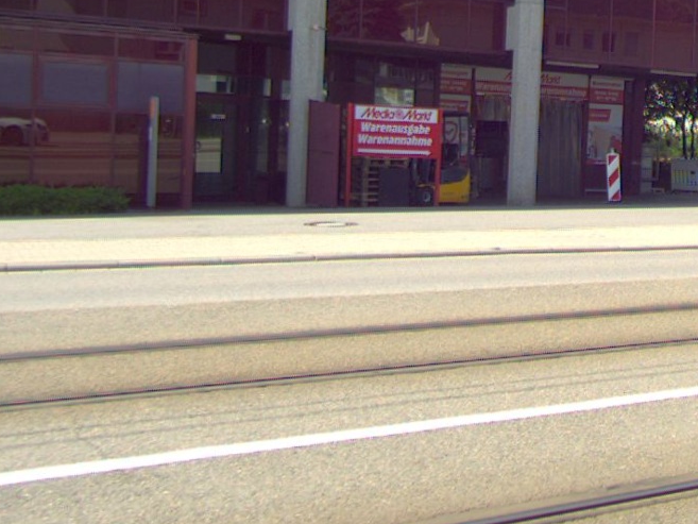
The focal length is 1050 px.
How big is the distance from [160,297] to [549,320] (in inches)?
126

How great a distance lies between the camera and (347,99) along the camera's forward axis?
69.3 feet

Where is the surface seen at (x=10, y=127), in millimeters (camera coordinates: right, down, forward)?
(-5458, -2198, 18664)

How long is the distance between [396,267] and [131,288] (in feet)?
8.29

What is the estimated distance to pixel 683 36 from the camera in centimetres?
2484

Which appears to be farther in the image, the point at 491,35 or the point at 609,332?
the point at 491,35

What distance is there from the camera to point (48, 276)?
9.84 m

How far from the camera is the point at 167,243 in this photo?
39.6ft

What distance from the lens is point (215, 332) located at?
6694 mm

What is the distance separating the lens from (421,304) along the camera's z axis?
7450 millimetres

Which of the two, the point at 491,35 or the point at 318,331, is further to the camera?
the point at 491,35

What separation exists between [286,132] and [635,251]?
1079cm

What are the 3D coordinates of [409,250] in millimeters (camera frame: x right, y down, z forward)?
(713, -129, 12082)

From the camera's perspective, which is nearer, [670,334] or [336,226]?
[670,334]

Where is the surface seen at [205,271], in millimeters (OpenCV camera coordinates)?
(-1249, 68, 10040)

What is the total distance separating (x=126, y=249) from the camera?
11.6m

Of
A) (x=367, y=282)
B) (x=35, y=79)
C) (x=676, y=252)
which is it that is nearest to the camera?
(x=367, y=282)

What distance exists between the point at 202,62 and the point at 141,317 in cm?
1683

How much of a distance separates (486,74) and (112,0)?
451 inches

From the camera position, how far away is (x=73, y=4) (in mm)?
20519

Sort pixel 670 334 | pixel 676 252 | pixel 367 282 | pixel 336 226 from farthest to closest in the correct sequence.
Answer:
1. pixel 336 226
2. pixel 676 252
3. pixel 367 282
4. pixel 670 334

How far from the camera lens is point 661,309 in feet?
24.1

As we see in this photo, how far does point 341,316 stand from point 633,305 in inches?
83.7
